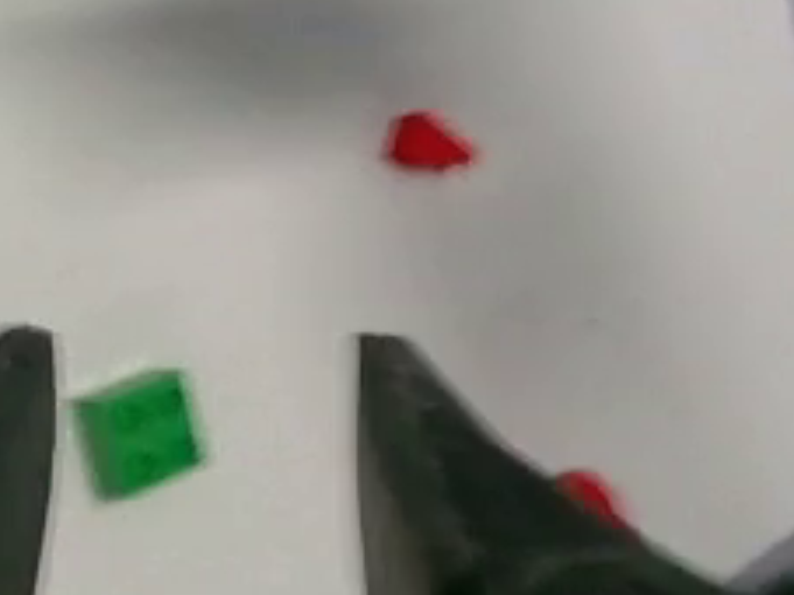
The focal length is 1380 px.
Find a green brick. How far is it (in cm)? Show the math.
Position in the image: (141, 439)
Endpoints: (122, 381), (156, 484)
Size in pixels = sqrt((156 - 122)^2 + (484 - 381)^2) = 108 px
Physical size: about 3.3 cm
Distance from the camera = focal length * physical size / size in pixels = 1380 * 3.3 / 108 = 42.2 cm
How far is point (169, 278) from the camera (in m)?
0.456
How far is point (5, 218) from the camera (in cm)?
41.9
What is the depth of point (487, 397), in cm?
54.7
